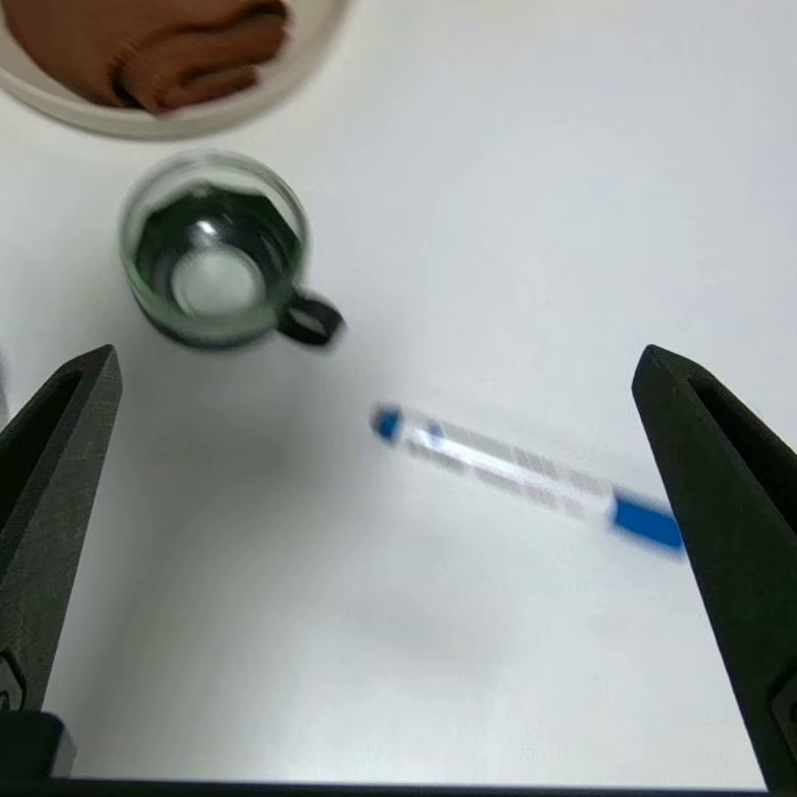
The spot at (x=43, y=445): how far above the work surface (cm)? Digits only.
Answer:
21.1
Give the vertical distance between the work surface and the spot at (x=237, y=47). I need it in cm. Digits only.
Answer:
2.1
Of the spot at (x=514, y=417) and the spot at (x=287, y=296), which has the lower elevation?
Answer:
spot at (x=514, y=417)
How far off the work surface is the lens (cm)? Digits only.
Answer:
31.6
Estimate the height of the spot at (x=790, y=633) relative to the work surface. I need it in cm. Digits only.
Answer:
23.5
